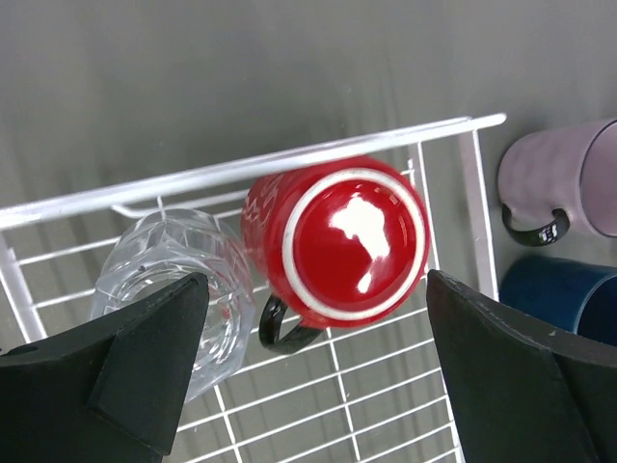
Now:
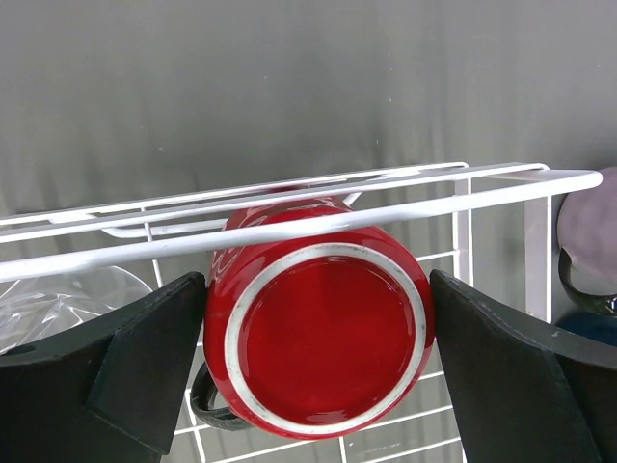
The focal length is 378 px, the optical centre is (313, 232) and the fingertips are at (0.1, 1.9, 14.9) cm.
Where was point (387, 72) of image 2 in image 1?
[344, 68]
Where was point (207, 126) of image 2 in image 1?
[199, 121]
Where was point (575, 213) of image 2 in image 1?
[510, 172]
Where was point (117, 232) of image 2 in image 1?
[128, 212]
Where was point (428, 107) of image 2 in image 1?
[380, 93]
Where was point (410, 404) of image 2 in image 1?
[393, 342]
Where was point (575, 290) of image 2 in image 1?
[515, 231]
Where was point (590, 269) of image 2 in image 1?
[526, 217]
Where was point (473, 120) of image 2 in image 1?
[418, 100]
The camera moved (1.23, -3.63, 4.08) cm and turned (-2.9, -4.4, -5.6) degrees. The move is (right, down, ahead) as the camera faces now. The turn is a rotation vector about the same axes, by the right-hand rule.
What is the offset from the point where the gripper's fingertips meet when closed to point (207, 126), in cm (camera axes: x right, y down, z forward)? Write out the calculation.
Same point in image 1: (199, 121)
Lens distortion: small
Corrected for the turn = (199, 121) rotated by (2.9, 4.4, 5.6) degrees = (241, 93)
Disparity in x = 241 − 207 = 34 px
Pixels from centre = 241 − 313 = -72 px
Depth = (focal length × move right − pixels from centre × move ahead) ÷ disparity = (378 × 1.23 − (-72) × 4.08) ÷ 34 = (464.94 − (-293.76)) ÷ 34 = 758.7 ÷ 34 = 22.3 cm
Right of the camera = (x − centre x) × depth ÷ focal length = (207 − 313) × 22.3 ÷ 378 = -6.3 cm
Down from the camera = (y − centre y) × depth ÷ focal length = (126 − 232) × 22.3 ÷ 378 = -6.3 cm
From the fingertips = (right, down, depth) − fingertips = (-6.3, -6.3, 22.3) − (0.1, 1.9, 14.9) = (-6.4, -8.2, 7.4) cm
If I closed now, would that point be between the fingertips? no
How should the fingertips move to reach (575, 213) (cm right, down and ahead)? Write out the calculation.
Same point in image 1: (510, 172)
Lens distortion: small
Corrected for the turn = (510, 172) rotated by (2.9, 4.4, 5.6) degrees = (557, 171)
Disparity in y = 171 − 213 = -42 px
Pixels from centre = 171 − 232 = -61 px
Depth = (focal length × move down − pixels from centre × move ahead) ÷ disparity = (378 × (-3.63) − (-61) × 4.08) ÷ (-42) = (-1372.14 − (-248.88)) ÷ (-42) = -1123.26 ÷ (-42) = 26.7 cm
Right of the camera ≈ 18.7 cm
Down from the camera ≈ -1.3 cm
From the fingertips = (right, down, depth) − fingertips = (18.7, -1.3, 26.7) − (0.1, 1.9, 14.9) = (18.6, -3.2, 11.8) cm
If I closed now, would that point be between the fingertips? no
